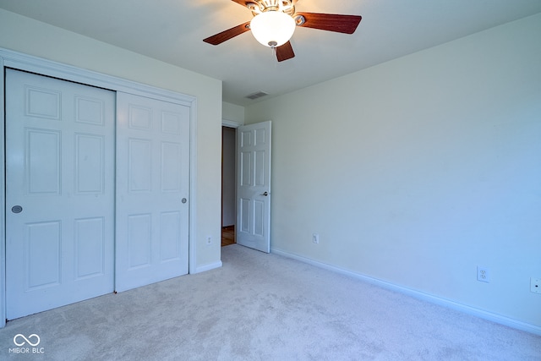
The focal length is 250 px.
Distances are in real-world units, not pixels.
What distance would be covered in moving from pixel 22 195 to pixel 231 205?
3988mm

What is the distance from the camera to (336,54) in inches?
101

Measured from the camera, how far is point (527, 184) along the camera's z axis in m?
2.00

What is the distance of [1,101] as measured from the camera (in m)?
1.97

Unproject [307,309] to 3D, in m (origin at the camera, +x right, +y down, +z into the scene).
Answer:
(0.34, 1.18, 2.29)

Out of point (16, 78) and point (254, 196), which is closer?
point (16, 78)

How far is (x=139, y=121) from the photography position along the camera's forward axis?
8.85 feet

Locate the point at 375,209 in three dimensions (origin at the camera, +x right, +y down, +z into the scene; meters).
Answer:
(1.20, 0.33, 2.87)

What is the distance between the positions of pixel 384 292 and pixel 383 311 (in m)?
0.44

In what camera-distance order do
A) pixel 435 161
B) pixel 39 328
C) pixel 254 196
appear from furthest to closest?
pixel 254 196
pixel 435 161
pixel 39 328

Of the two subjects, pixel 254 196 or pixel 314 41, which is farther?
pixel 254 196

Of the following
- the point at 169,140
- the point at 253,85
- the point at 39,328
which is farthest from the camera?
the point at 253,85

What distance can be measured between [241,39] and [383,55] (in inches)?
57.3

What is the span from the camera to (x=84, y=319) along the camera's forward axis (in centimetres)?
209

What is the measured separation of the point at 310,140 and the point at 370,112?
2.93 feet

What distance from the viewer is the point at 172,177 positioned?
2943 mm

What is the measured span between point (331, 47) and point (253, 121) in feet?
7.12

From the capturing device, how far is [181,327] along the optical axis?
200cm

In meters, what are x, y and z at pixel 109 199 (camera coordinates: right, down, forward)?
(-1.63, 0.20, 2.55)

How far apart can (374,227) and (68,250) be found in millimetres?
3103

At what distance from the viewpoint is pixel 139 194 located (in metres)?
2.70

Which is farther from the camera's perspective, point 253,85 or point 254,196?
point 254,196

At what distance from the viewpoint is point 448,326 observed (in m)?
2.06
